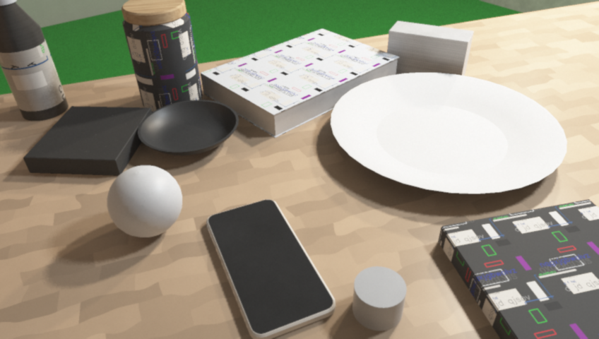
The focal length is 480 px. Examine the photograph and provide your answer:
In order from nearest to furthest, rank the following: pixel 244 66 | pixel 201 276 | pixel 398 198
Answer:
pixel 201 276 < pixel 398 198 < pixel 244 66

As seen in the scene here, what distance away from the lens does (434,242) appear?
43.7 centimetres

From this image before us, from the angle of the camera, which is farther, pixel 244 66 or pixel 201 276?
pixel 244 66

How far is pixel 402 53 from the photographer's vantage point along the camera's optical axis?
2.280 feet

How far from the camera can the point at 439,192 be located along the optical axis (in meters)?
0.49

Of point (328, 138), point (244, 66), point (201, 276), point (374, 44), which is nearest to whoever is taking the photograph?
point (201, 276)

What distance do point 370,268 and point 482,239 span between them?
0.360 ft

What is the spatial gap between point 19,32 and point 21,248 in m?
0.28

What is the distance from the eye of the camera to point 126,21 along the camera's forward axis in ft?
1.89

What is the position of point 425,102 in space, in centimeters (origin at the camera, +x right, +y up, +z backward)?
(16.9, 9.0, -63.6)

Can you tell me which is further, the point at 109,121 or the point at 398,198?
the point at 109,121

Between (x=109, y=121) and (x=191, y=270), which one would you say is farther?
(x=109, y=121)

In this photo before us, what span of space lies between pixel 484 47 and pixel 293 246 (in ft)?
1.81

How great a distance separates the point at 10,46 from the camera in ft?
1.87

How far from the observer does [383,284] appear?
365 millimetres

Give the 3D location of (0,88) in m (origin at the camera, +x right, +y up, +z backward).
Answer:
(-1.550, 0.419, -2.462)

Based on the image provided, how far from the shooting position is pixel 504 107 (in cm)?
60.4

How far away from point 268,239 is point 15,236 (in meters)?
0.25

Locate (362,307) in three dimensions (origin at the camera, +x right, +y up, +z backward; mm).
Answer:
(47, -104, -358)

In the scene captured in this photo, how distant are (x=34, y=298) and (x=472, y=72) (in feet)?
2.08

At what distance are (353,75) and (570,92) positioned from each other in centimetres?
30.4

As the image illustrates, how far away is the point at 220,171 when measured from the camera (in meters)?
0.53

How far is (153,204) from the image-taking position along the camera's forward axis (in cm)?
41.4
